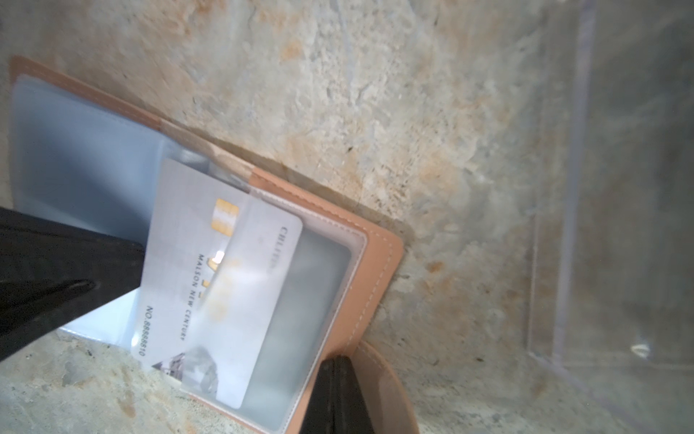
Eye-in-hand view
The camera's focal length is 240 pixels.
Q: need to line up on the pale card near (210,282), how much each way
(in meters)
A: Left 0.052 m and up 0.025 m.
Q: depth of the pale card near (210,282)
(in meters)
A: About 0.100 m.
